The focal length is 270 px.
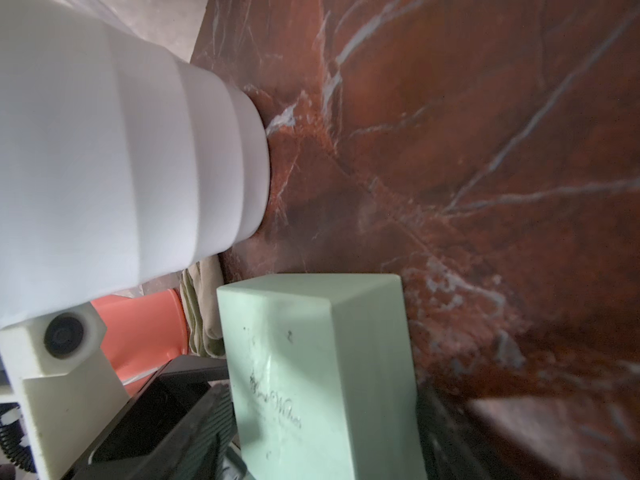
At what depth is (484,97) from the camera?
70 mm

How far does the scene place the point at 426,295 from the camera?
90 millimetres

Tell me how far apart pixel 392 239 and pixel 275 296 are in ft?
0.153

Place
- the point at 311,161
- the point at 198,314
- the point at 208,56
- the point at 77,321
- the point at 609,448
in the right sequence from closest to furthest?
the point at 609,448
the point at 311,161
the point at 77,321
the point at 208,56
the point at 198,314

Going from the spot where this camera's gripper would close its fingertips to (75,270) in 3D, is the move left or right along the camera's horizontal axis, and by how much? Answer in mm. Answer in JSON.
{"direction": "left", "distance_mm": 91}

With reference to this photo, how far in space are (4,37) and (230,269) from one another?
16.3 cm

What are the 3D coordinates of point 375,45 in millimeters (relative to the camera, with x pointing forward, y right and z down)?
(93, 19, -62)

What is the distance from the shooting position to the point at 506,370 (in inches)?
2.92

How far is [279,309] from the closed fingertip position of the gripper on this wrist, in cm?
3.2

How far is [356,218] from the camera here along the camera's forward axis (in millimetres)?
110

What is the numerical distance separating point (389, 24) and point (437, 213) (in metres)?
0.059

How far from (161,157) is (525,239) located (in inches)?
4.87

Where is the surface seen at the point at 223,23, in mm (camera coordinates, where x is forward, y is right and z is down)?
(173, -61, -129)

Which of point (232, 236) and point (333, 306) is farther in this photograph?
point (232, 236)

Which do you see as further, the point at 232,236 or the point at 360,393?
the point at 232,236

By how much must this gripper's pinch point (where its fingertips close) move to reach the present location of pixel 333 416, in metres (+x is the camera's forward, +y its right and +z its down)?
(-0.016, 0.003, -0.003)

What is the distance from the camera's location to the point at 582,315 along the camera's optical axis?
61mm

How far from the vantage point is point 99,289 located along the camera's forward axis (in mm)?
116

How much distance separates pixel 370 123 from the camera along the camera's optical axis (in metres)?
0.098

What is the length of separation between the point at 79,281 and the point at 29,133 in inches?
2.02

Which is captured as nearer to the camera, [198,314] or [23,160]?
[23,160]

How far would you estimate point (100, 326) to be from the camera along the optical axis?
160 mm

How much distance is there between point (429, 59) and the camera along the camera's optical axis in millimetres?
80

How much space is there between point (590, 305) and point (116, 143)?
0.470ft

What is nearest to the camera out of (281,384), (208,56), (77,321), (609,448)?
(609,448)

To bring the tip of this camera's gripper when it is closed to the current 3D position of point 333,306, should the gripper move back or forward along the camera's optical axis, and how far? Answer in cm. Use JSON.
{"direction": "back", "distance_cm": 1.8}

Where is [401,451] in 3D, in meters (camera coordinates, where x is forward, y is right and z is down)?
(0.088, 0.026, 0.064)
